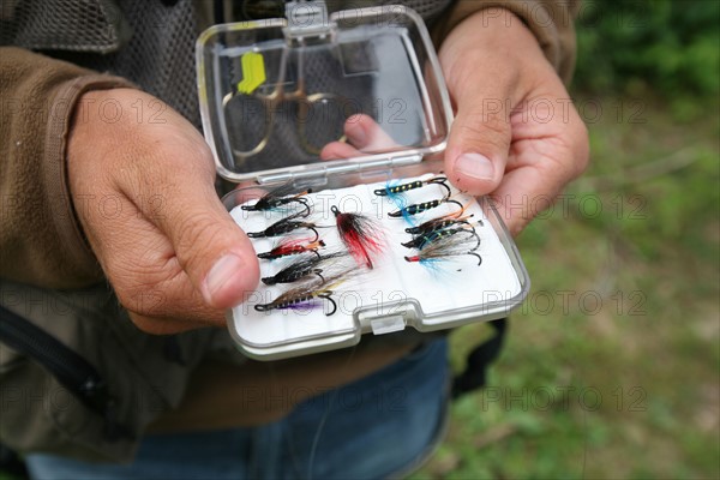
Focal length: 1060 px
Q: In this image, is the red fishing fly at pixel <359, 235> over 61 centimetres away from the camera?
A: no
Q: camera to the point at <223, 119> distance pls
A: 43.2 centimetres
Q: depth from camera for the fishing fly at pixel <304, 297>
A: 37.6 centimetres
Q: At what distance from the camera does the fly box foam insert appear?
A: 38.9 centimetres
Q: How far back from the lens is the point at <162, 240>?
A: 37.5 centimetres
